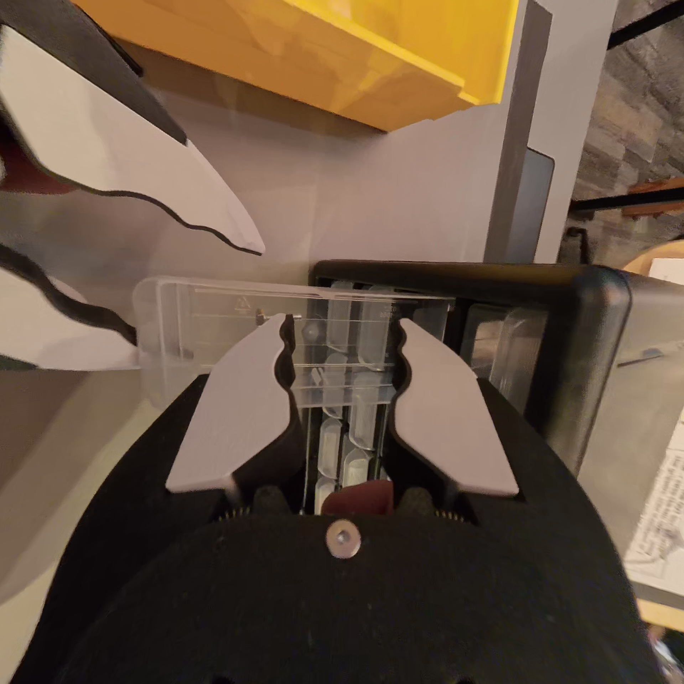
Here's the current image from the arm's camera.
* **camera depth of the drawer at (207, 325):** 13 centimetres.
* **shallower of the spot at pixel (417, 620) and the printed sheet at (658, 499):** The spot at pixel (417, 620).
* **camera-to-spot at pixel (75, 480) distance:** 21 centimetres.
